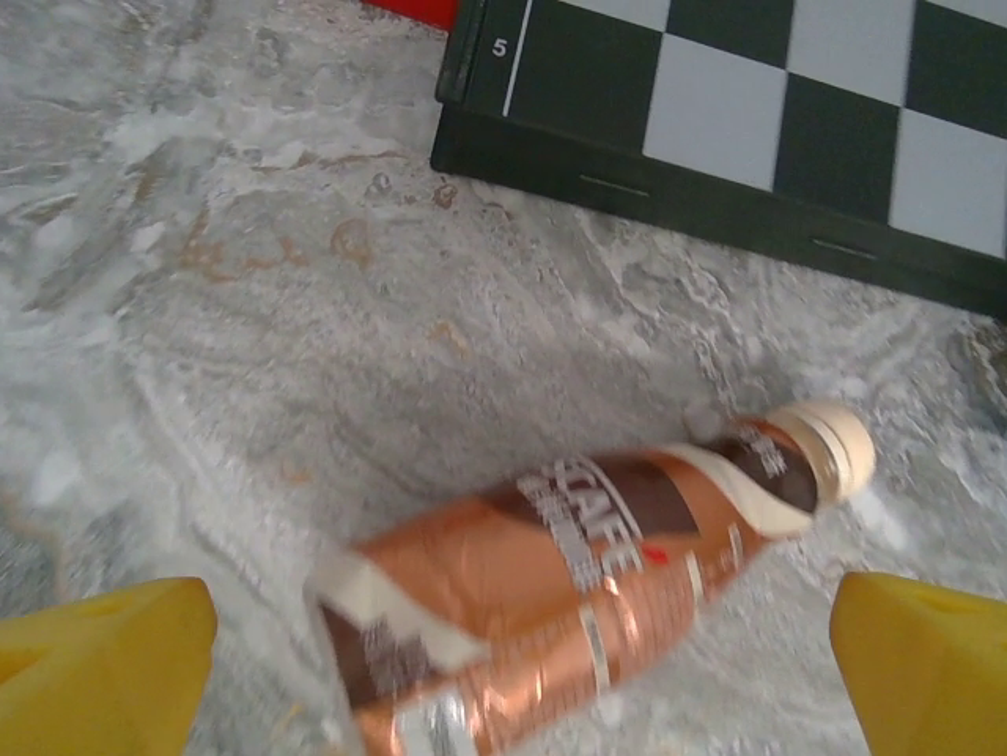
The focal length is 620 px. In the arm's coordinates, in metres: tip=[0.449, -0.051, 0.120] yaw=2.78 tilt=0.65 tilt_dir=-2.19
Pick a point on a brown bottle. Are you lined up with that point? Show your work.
Brown bottle: pixel (483, 618)
Where the gripper would land if it went straight down: (483, 575)
Offset right in the picture ≈ 0.000 m
Offset up in the picture ≈ -0.009 m
Picture right, in the arm's axes = (cos(yaw), sin(yaw)) = (cos(2.78), sin(2.78)) = (-0.935, 0.354)
Picture up, in the arm's axes = (-sin(yaw), cos(yaw)) = (-0.354, -0.935)
Move = offset right × picture right + offset up × picture up = 0.000 × (-0.935, 0.354) + (-0.009) × (-0.354, -0.935) = (0.003, 0.008) m
Target = tip + move = (0.449, -0.051) + (0.003, 0.008) = (0.452, -0.043) m
Length of the move = √(0.003² + 0.008²) = 0.009 m
Lined up (within 0.02 m)? 0.009 < 0.02, so yes
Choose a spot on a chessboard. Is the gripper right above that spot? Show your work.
Chessboard: pixel (826, 134)
Where the gripper would land if it went straight down: (483, 575)
Offset right in the picture ≈ 0.106 m
Offset up in the picture ≈ 0.122 m
Picture right, in the arm's axes = (cos(yaw), sin(yaw)) = (cos(2.78), sin(2.78)) = (-0.935, 0.354)
Picture up, in the arm's axes = (-sin(yaw), cos(yaw)) = (-0.354, -0.935)
Move = offset right × picture right + offset up × picture up = 0.106 × (-0.935, 0.354) + 0.122 × (-0.354, -0.935) = (-0.142, -0.077) m
Target = tip + move = (0.449, -0.051) + (-0.142, -0.077) = (0.307, -0.128) m
Length of the move = √((-0.142)² + (-0.077)²) = 0.162 m
Lined up (within 0.02 m)? 0.162 ≥ 0.02, so no
